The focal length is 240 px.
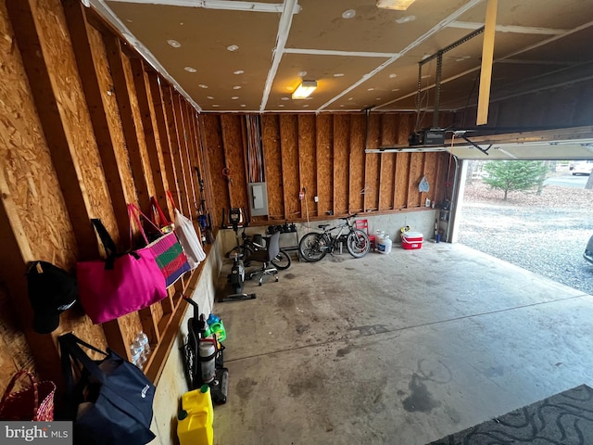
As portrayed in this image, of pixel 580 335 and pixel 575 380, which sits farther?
pixel 580 335

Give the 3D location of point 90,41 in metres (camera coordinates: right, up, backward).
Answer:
(-1.11, 0.97, -1.30)

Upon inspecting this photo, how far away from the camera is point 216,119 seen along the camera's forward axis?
15.8 ft

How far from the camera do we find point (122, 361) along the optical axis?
1040mm

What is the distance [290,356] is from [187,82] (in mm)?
3308

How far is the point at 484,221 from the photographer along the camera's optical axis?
812 centimetres

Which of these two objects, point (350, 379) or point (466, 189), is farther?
point (466, 189)

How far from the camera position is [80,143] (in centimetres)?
125

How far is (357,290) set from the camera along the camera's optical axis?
3.93 metres

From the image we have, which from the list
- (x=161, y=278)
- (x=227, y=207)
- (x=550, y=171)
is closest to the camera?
(x=161, y=278)

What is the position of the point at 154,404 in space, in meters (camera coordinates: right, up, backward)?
(-0.83, -1.06, -1.42)

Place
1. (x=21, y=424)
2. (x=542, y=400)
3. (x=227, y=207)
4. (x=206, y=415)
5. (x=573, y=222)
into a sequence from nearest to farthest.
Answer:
1. (x=21, y=424)
2. (x=206, y=415)
3. (x=542, y=400)
4. (x=227, y=207)
5. (x=573, y=222)

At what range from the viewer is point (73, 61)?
127 cm

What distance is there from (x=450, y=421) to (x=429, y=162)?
545 cm

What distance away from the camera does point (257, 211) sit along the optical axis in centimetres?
531

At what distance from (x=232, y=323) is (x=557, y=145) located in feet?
15.9

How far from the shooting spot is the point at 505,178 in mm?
11031

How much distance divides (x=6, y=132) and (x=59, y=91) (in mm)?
368

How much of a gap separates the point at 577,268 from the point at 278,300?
18.3 feet

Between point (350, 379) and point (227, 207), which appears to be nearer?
point (350, 379)

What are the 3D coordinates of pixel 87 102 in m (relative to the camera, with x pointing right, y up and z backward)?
(-1.15, 0.66, -1.34)

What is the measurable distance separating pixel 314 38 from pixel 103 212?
1859 millimetres

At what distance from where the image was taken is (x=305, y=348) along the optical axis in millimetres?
2725
